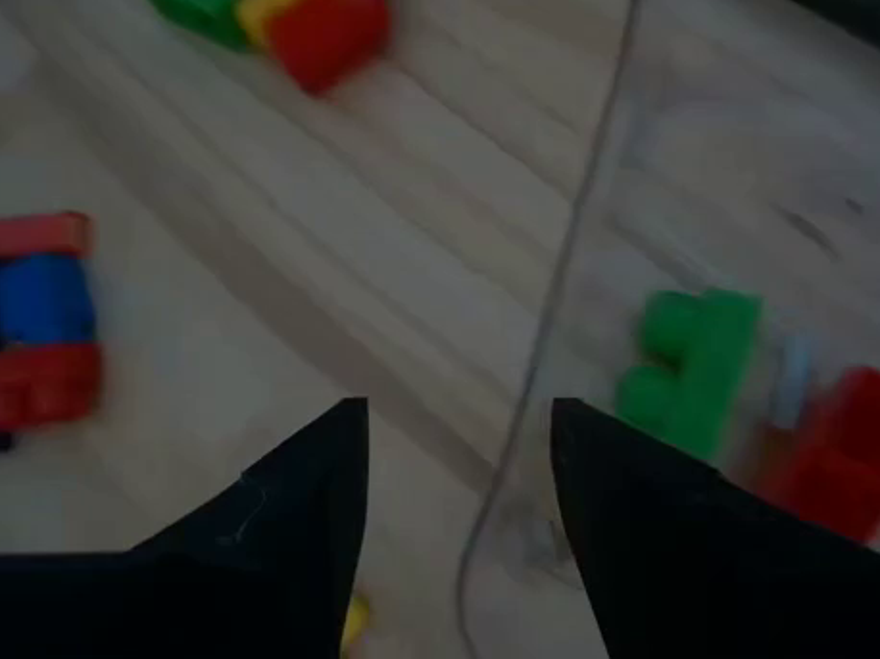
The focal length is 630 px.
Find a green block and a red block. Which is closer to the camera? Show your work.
Green block: at (700, 329), depth ≈ 24.0 cm
Red block: at (12, 237), depth ≈ 35.1 cm
Compare the depths: 24.0 < 35.1
Closer to the camera: green block
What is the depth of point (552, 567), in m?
0.269
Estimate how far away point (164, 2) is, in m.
0.348
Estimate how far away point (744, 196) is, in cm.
27.5
